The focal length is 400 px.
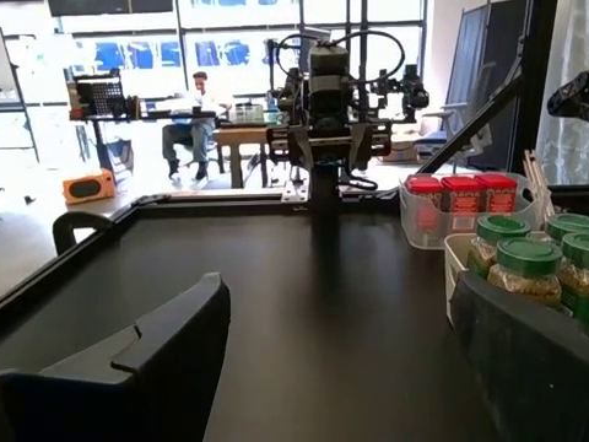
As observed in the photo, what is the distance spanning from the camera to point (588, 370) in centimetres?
6.0

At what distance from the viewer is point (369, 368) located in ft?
1.067

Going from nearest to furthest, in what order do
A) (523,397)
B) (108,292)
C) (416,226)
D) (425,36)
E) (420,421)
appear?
(523,397)
(420,421)
(108,292)
(416,226)
(425,36)

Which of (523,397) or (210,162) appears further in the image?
(210,162)

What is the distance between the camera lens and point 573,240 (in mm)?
304

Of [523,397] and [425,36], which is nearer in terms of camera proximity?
[523,397]

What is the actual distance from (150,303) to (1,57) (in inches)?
129.67

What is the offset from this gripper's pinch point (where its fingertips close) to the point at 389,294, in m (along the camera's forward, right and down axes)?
(0.326, 0.092, 0.060)

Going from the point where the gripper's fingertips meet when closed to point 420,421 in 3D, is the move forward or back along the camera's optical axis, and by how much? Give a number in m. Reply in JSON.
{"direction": "forward", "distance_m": 0.165}

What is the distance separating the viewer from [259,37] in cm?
326.5

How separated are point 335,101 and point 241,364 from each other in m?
0.343

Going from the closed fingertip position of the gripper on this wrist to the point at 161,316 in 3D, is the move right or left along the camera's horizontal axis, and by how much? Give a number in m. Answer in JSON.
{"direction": "left", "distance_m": 0.038}

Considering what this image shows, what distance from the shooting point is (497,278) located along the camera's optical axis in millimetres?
304

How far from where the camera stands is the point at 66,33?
3.273m

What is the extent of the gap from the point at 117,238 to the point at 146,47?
3.210 metres

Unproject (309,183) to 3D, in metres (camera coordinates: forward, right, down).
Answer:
(0.685, 0.027, -0.064)

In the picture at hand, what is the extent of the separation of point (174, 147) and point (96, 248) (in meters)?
2.877

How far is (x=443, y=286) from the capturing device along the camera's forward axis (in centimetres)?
44.8

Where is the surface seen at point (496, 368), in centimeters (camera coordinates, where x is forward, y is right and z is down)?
(8.4, 4.3, 3.2)

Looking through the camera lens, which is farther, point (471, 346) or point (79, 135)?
point (79, 135)

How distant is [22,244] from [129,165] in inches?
40.68

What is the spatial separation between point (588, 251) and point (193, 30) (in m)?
3.516

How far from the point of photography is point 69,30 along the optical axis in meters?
3.264

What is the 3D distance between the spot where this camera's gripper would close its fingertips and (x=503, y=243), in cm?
24.8

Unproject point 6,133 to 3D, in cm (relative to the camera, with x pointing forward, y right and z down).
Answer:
(341.7, -245.6, -74.8)

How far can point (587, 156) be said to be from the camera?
1623 millimetres

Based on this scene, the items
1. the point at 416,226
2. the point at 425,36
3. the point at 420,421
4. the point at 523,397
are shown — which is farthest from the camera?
the point at 425,36
